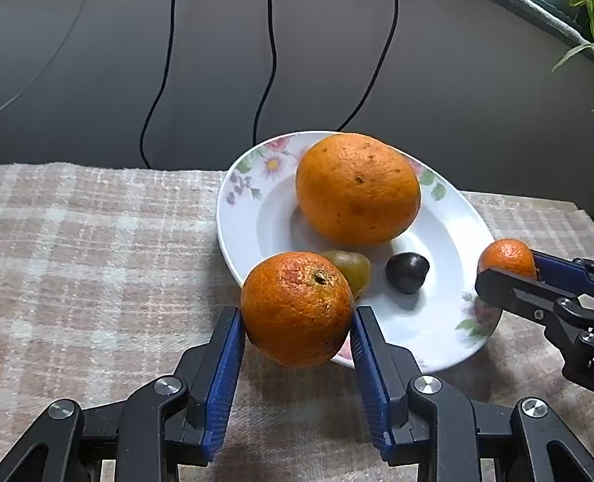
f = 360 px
When you look at this photo, can you tell me which of the two, the tabletop at (69, 256) or the mandarin at (297, 308), is positioned farther away from the camera that took it? Use a full sentence. Answer: Checking the tabletop at (69, 256) against the mandarin at (297, 308), the farther from the camera turns out to be the tabletop.
How much deeper does the point at (435, 23) sit in the image than the small dark fruit at (407, 271)? Use a full sentence. Answer: In this image, the point at (435, 23) is behind the small dark fruit at (407, 271) by roughly 4.2 inches.
How far is the floral plate at (246, 239) from where the picture was taken? Use a full sentence. Answer: By my estimate, the floral plate at (246, 239) is 7.2 inches from the camera.
How far do you reckon the floral plate at (246, 239) is from the tabletop at (69, 256)? Use a full sentence. Answer: The actual distance between the floral plate at (246, 239) and the tabletop at (69, 256) is close to 4.0 inches.
please estimate depth for the large orange at (358, 189)
Use a full sentence. Answer: The large orange at (358, 189) lies at roughly 7.1 inches from the camera.
Find the depth of the point at (512, 158). Use a full sentence. Answer: The point at (512, 158) appears at a camera distance of 18.3 inches.
What's the distance to the point at (218, 356) from the camera position? Use a full sentence. Answer: The estimated depth of the point at (218, 356) from the camera is 3.6 inches.
